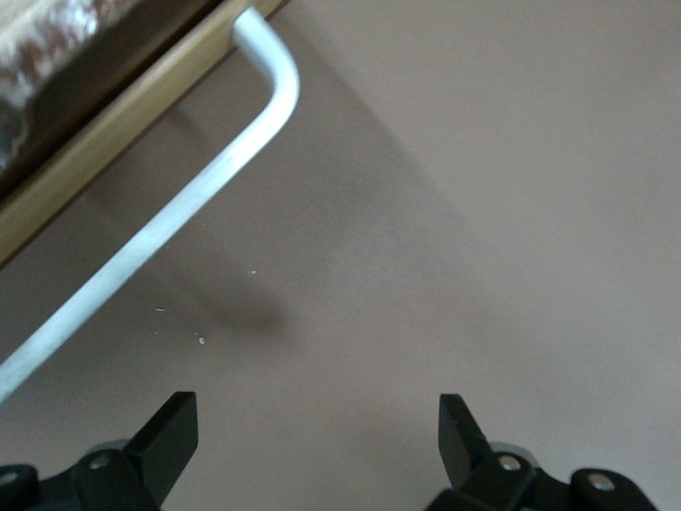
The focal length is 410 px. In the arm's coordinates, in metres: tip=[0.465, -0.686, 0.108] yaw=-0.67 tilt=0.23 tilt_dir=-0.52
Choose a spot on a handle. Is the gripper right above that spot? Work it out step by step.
Handle: pixel (256, 39)
Going straight down, the gripper lands at: (290, 344)
Gap right in the image ≈ -0.020 m
Gap up in the image ≈ 0.133 m
Image right, in the arm's axes = (cos(yaw), sin(yaw)) = (cos(-0.67), sin(-0.67)) = (0.784, -0.621)
Image up, in the arm's axes = (-sin(yaw), cos(yaw)) = (0.621, 0.784)
Move = gap right × image right + gap up × image up = -0.020 × (0.784, -0.621) + 0.133 × (0.621, 0.784) = (0.067, 0.117) m
Goal = tip + move = (0.465, -0.686) + (0.067, 0.117) = (0.532, -0.569) m
Length of the move = √(0.067² + 0.117²) = 0.135 m
Lined up (within 0.02 m)? 0.135 ≥ 0.02, so no
